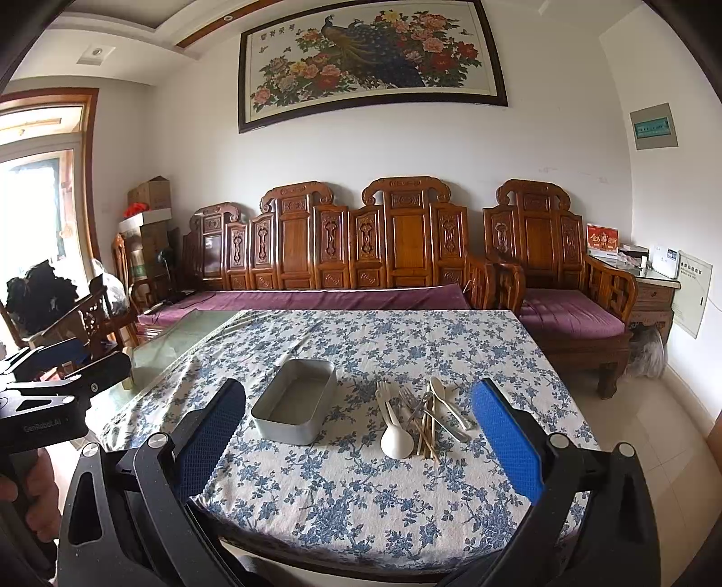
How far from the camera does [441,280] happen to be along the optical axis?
1562 millimetres

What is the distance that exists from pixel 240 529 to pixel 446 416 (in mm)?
418

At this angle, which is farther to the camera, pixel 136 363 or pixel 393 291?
pixel 393 291

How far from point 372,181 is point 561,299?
1.265 m

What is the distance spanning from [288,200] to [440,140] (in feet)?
3.396

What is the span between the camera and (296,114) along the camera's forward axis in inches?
58.72

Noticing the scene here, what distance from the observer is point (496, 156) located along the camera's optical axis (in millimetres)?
1363

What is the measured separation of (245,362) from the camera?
2.383 feet

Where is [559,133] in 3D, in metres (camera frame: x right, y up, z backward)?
(1.288, 1.098, -1.179)

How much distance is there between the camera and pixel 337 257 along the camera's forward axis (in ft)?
5.486

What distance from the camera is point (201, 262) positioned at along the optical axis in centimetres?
191.4

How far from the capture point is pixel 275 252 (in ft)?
5.766

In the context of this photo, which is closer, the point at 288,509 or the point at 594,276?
the point at 288,509

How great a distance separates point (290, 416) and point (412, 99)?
174.5 cm

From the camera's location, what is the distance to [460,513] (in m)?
0.291

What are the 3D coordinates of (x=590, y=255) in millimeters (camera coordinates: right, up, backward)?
(1444, 306, -1273)

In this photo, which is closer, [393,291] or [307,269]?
[393,291]
